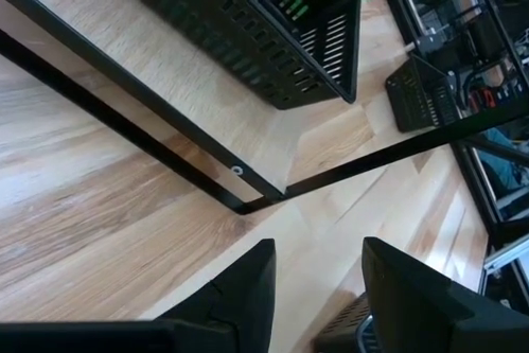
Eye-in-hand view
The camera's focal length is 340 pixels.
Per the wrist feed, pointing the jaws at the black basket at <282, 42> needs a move up.
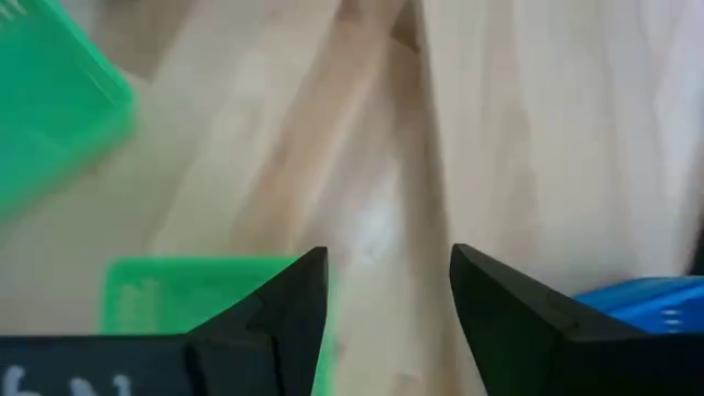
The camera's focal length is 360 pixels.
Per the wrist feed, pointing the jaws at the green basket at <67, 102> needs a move up.
